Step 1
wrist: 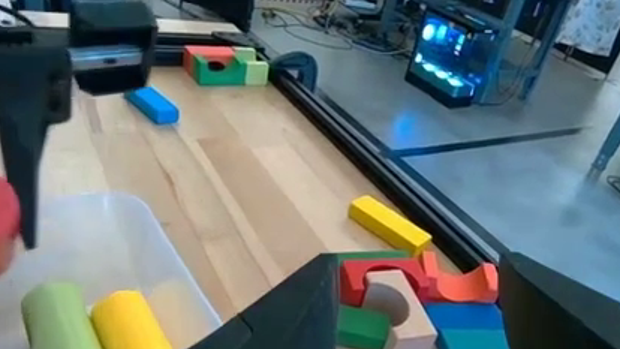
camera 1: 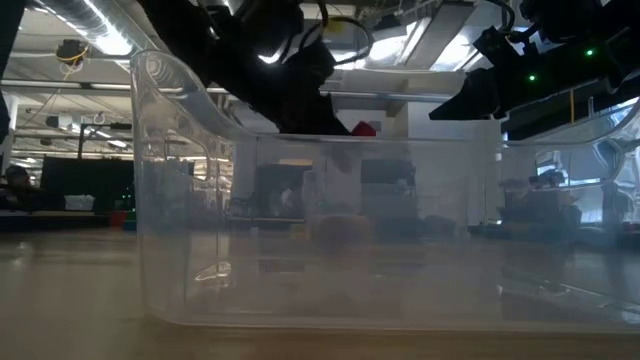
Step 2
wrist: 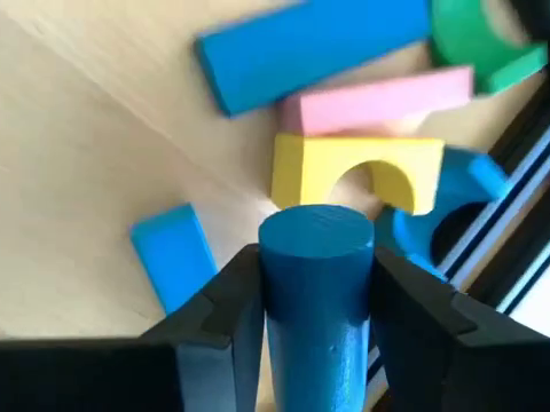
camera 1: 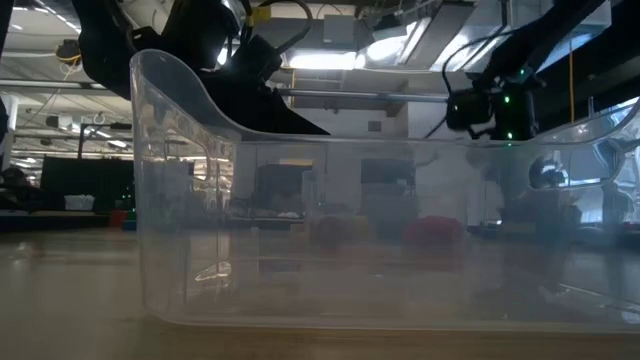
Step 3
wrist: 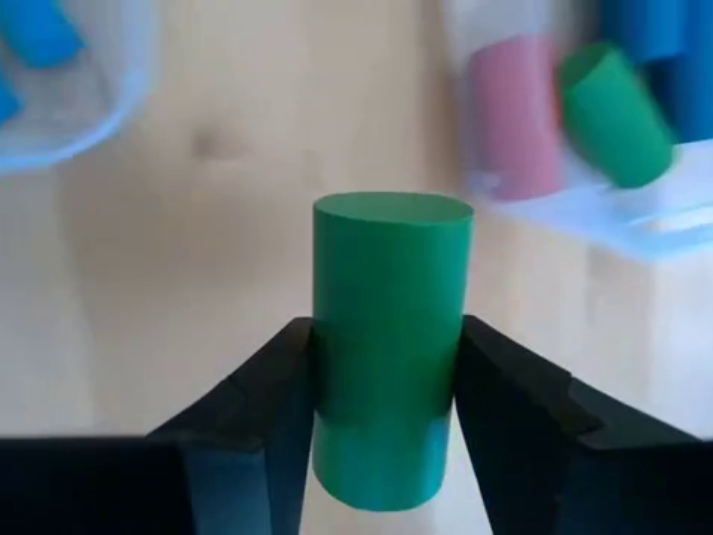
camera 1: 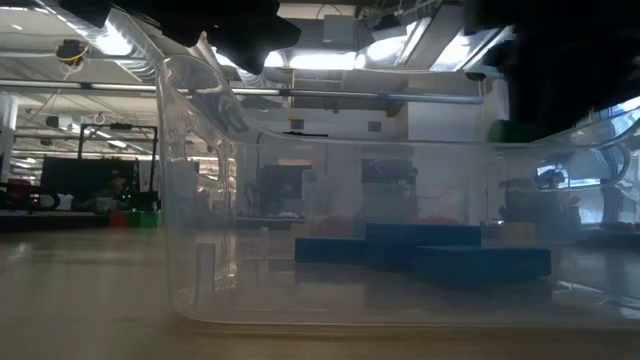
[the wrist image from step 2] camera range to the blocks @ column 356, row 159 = 0.14 m.
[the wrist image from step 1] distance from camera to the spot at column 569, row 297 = 0.08 m.
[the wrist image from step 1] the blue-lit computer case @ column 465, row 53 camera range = 3.47 m.
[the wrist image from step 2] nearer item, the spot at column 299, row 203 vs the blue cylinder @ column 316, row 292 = The blue cylinder @ column 316, row 292.
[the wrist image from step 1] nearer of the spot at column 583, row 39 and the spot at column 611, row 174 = The spot at column 611, row 174.
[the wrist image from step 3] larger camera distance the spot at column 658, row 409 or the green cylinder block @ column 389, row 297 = The spot at column 658, row 409.
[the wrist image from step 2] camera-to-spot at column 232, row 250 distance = 0.16 m.
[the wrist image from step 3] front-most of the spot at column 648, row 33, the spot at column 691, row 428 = The spot at column 648, row 33.
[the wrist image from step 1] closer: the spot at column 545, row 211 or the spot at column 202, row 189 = The spot at column 202, row 189.
